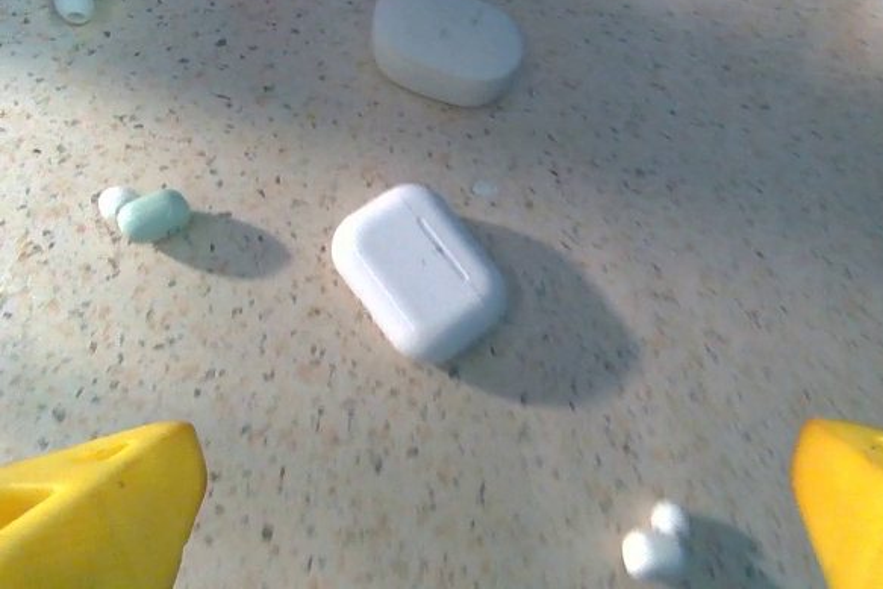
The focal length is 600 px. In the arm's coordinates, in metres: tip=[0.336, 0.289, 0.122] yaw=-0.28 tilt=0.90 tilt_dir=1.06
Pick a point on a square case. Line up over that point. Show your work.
Square case: pixel (418, 268)
Where the gripper would land: (403, 470)
Gap right in the image ~ -0.001 m
Gap up in the image ~ 0.060 m
Image right, in the arm's axes = (cos(yaw), sin(yaw)) = (cos(-0.28), sin(-0.28)) = (0.961, -0.276)
Image up, in the arm's axes = (-sin(yaw), cos(yaw)) = (0.276, 0.961)
Move = gap right * image right + gap up * image up = -0.001 * (0.961, -0.276) + 0.060 * (0.276, 0.961) = (0.016, 0.058) m
New position = tip + move = (0.336, 0.289) + (0.016, 0.058) = (0.352, 0.347) m
Distance to move = sqrt(0.016**2 + 0.058**2) = 0.060 m
Lined up to begin with (within 0.02 m)? 0.060 >= 0.02, so no
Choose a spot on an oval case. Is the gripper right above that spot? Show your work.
Oval case: pixel (447, 41)
Where the gripper would land: (403, 470)
Gap right in the image ~ 0.006 m
Gap up in the image ~ 0.150 m
Image right, in the arm's axes = (cos(yaw), sin(yaw)) = (cos(-0.28), sin(-0.28)) = (0.961, -0.276)
Image up, in the arm's axes = (-sin(yaw), cos(yaw)) = (0.276, 0.961)
Move = gap right * image right + gap up * image up = 0.006 * (0.961, -0.276) + 0.150 * (0.276, 0.961) = (0.047, 0.142) m
New position = tip + move = (0.336, 0.289) + (0.047, 0.142) = (0.383, 0.431) m
Distance to move = sqrt(0.047**2 + 0.142**2) = 0.150 m
Lined up (within 0.02 m)? 0.150 >= 0.02, so no
